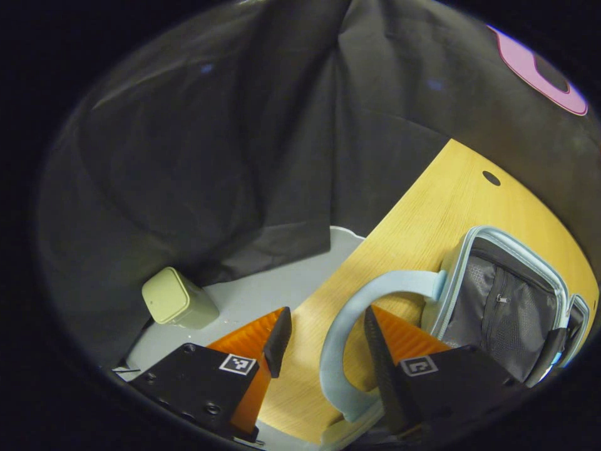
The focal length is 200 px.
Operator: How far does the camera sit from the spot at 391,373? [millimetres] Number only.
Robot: 56
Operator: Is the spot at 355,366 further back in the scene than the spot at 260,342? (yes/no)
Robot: yes
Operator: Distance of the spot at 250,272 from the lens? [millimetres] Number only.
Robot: 817
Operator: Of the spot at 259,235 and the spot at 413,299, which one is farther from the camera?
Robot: spot at 259,235
